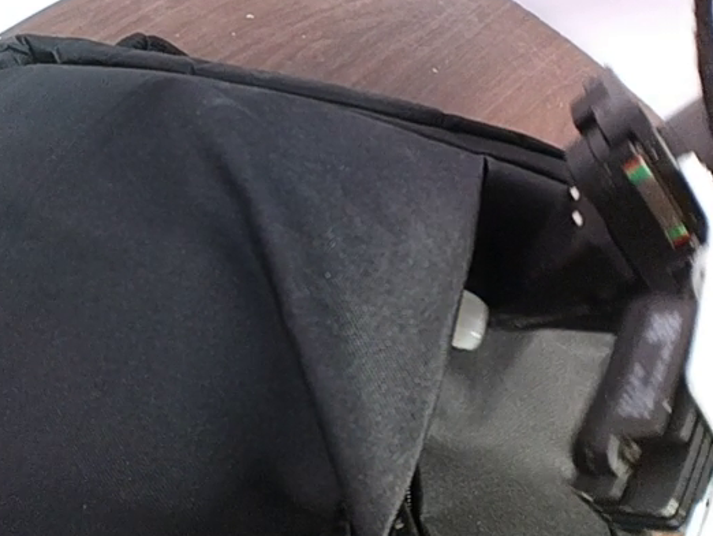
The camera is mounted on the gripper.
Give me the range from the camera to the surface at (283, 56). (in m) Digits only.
0.344
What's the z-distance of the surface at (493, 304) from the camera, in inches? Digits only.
7.2
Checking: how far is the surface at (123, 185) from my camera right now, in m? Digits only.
0.153
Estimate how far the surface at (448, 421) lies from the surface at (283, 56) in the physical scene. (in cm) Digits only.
30.3
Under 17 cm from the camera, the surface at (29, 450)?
yes
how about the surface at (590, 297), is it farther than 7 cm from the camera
yes
